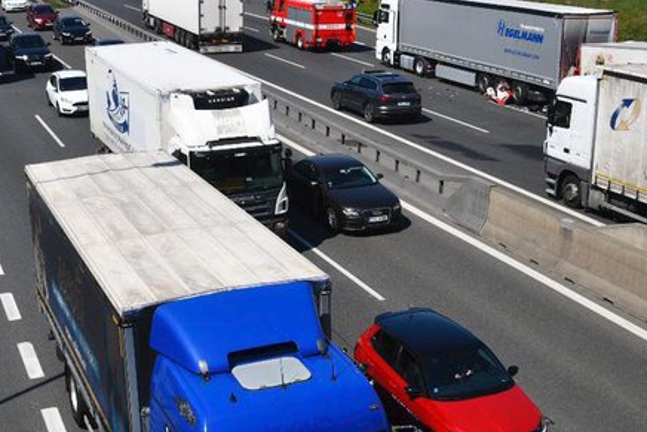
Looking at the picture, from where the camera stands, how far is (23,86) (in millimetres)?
42953

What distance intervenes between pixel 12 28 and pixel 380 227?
38017mm

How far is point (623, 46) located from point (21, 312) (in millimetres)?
22369

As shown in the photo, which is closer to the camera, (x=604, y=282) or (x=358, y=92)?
(x=604, y=282)

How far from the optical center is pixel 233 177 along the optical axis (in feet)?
69.1

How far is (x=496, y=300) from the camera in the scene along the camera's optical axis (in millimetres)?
19132

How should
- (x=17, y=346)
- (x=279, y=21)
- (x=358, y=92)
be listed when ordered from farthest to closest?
(x=279, y=21) → (x=358, y=92) → (x=17, y=346)

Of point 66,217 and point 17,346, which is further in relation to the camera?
point 17,346

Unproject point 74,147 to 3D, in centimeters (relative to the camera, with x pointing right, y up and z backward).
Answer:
(-796, 218, -3144)

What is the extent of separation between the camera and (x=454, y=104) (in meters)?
40.0

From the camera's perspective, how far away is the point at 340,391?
29.9 feet

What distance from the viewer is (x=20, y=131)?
1341 inches

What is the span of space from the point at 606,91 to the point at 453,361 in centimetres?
1174

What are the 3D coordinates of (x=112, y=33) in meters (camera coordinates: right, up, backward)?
(-12.44, 10.74, -57.69)

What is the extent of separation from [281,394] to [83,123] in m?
27.9

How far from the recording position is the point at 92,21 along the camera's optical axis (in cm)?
6197

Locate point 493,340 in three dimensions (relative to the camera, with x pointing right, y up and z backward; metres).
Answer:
(2.83, -2.08, -17.16)

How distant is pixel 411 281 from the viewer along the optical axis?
66.1 ft

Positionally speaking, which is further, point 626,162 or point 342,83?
point 342,83

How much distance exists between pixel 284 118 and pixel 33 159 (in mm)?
8896

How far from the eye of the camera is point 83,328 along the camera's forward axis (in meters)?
12.3

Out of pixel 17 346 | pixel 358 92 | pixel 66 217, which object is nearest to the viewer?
pixel 66 217

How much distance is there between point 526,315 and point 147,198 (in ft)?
25.4
